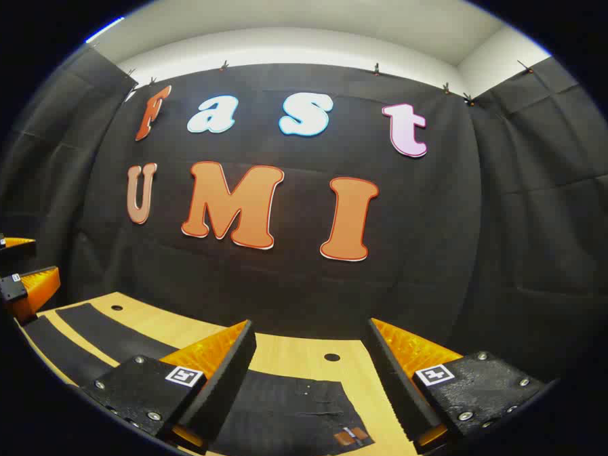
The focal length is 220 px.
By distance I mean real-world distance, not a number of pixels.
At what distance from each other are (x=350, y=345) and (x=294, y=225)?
0.548m

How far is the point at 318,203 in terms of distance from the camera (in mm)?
700

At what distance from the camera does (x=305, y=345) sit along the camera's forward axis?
68.0cm

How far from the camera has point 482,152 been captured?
2.152 feet

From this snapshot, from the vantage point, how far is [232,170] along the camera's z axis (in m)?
0.710

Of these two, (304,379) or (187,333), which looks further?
(187,333)

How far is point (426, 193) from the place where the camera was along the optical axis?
2.261 feet

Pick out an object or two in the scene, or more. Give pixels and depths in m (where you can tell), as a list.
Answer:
- pale wooden table [306, 354]: 0.609 m
- jeans [292, 419]

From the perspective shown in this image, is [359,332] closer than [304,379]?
No

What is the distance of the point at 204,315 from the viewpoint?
28.66 inches

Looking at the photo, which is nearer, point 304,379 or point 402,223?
point 304,379

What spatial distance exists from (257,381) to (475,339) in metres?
0.741

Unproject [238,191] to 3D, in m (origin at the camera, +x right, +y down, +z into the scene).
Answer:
(-0.221, -0.140, 0.703)

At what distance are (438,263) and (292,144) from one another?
72.1 cm

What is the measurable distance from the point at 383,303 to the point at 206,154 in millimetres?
905

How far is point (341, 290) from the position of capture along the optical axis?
71.5 cm

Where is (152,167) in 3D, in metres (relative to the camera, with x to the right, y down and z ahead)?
(-0.649, -0.296, 0.738)

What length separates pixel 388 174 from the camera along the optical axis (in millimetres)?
692
